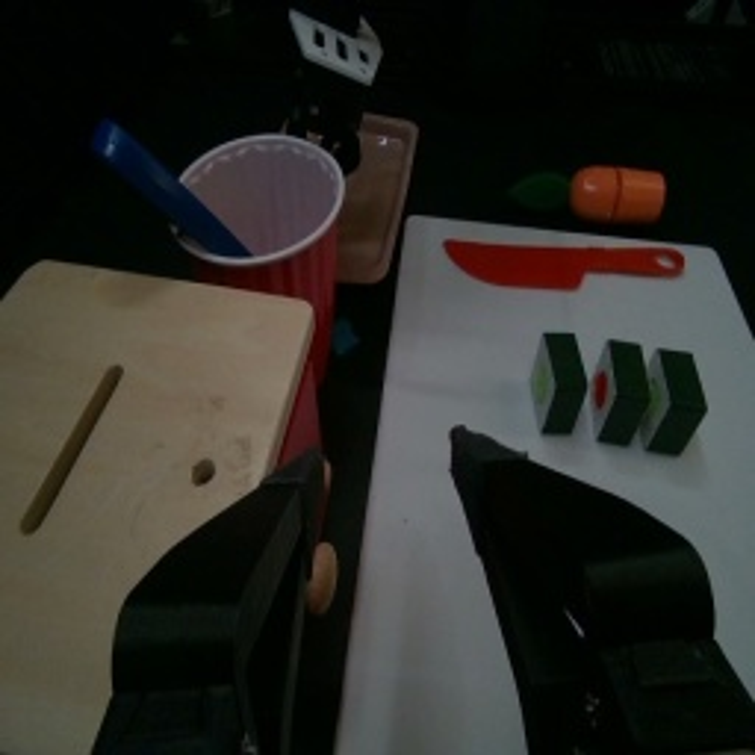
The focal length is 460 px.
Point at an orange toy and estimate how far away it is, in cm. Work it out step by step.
Position in the image: (620, 193)
Edges: (570, 194), (665, 194)
Size in pixels = 665 - 570 = 95 px
Physical size ~ 7.6 cm
Depth = focal length * physical size / size in pixels = 460 * 7.6 / 95 = 36.8 cm
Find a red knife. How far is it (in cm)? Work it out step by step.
Position in the image: (561, 266)
Edges: (455, 263), (681, 270)
Size in pixels = sqrt((681 - 455)**2 + (270 - 263)**2) = 226 px
Physical size ~ 17.6 cm
Depth = focal length * physical size / size in pixels = 460 * 17.6 / 226 = 35.8 cm
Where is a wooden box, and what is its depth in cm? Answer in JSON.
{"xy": [148, 384], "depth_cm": 17.2}
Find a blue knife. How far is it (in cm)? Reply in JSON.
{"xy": [163, 184], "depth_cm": 19.0}
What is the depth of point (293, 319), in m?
0.190
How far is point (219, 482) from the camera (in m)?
0.151
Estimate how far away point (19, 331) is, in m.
0.186
